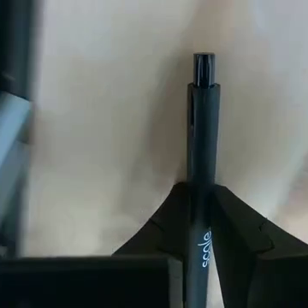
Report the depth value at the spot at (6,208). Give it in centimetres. about 10.8 cm
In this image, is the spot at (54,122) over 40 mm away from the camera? yes
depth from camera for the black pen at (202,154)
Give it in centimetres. about 8.9 cm
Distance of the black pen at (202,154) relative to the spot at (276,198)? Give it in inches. about 1.3 in
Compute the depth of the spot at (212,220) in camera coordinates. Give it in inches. about 3.9 in
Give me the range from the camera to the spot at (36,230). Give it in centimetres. about 11.5 cm
